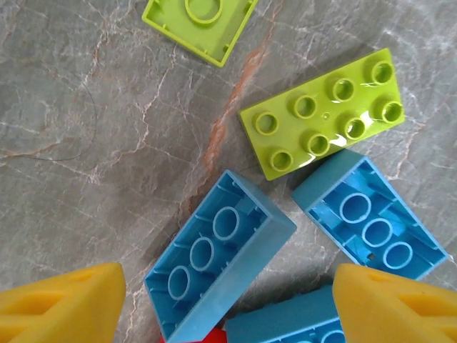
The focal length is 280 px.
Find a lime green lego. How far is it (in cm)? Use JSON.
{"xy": [340, 108], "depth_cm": 11.3}
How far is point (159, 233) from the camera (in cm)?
13.1
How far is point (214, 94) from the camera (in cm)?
11.6
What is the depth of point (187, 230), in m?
0.120
